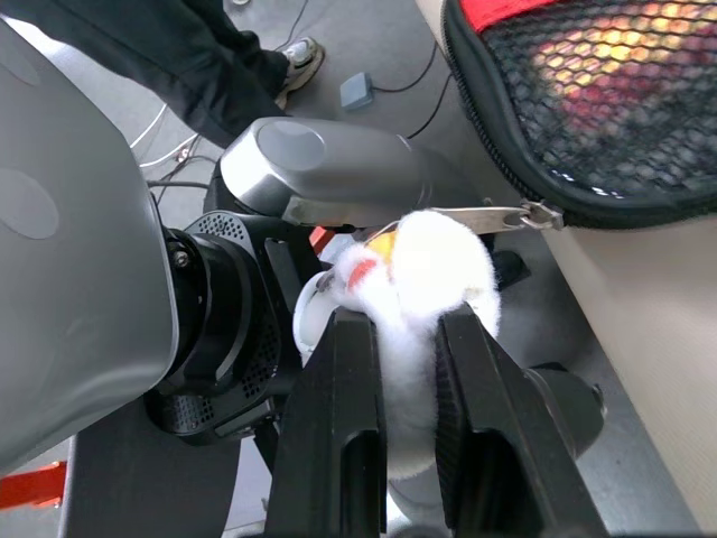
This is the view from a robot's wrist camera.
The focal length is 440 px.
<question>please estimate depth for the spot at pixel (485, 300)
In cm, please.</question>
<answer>roughly 9 centimeters</answer>
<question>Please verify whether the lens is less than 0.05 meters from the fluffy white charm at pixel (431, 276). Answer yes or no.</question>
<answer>no</answer>
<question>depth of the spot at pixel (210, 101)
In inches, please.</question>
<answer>roughly 35 inches</answer>
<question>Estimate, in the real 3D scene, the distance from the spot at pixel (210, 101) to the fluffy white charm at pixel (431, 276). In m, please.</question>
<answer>roughly 0.91 meters</answer>
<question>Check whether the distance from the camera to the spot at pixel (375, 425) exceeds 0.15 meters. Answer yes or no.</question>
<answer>no</answer>
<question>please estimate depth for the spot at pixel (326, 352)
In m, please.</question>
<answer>roughly 0.07 meters</answer>
